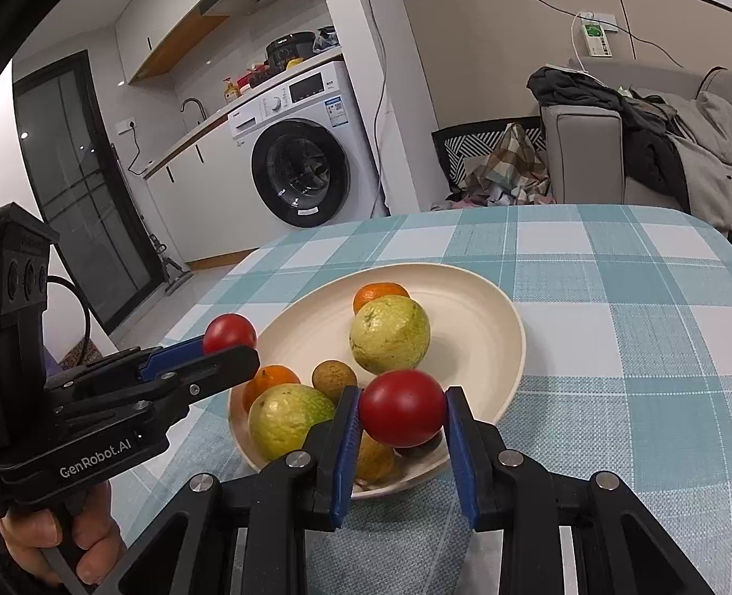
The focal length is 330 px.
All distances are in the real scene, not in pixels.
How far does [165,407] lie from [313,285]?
26.0 centimetres

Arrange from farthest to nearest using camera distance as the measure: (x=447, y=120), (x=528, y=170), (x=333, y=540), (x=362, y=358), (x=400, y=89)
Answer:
(x=447, y=120) → (x=528, y=170) → (x=400, y=89) → (x=362, y=358) → (x=333, y=540)

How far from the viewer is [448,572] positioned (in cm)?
9.9

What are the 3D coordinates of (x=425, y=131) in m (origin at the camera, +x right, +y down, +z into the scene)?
(0.241, -0.730, 1.273)

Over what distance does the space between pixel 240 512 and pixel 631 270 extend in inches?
12.02

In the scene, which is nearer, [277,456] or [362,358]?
[277,456]

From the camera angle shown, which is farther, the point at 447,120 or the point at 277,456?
the point at 447,120

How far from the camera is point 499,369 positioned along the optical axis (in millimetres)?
170

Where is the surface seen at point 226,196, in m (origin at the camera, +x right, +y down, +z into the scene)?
(-0.782, -0.563, 1.636)

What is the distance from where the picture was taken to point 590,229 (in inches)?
10.98

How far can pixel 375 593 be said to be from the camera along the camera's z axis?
9.9 centimetres

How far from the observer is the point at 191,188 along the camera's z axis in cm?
172.7

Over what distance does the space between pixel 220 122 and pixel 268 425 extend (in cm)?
169.2

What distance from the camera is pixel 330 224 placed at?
1.328 meters

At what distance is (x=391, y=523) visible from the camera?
128mm

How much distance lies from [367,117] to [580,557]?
1.236 m

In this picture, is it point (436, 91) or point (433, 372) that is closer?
point (433, 372)

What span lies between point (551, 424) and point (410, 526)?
89 millimetres

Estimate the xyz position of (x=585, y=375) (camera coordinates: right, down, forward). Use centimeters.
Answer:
(12.7, 4.4, 15.4)

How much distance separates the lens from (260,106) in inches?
44.46

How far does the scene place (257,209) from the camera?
159.4 cm

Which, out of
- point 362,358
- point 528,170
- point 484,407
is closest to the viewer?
point 484,407

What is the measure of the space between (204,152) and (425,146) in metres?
1.176
